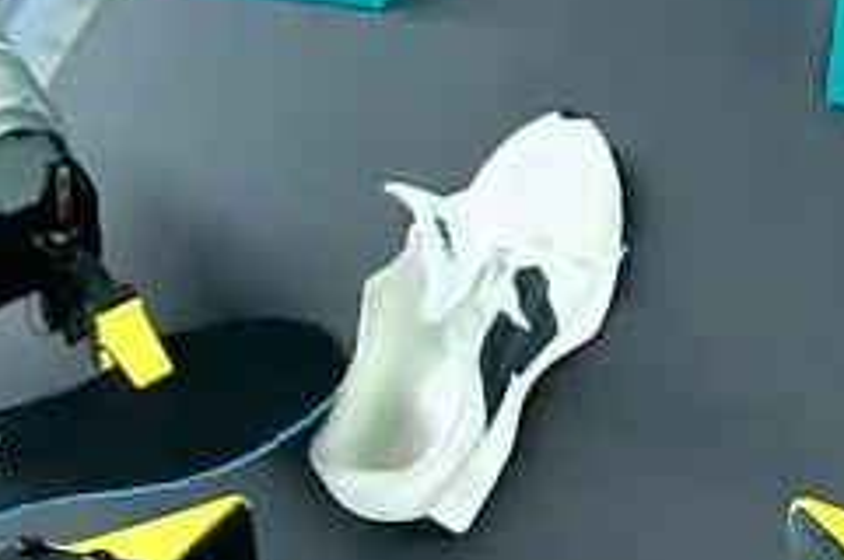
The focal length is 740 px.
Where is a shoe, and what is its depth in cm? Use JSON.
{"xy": [495, 292], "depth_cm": 41.1}
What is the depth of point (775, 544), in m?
0.39
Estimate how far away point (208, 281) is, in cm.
58.8
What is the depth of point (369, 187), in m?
0.57
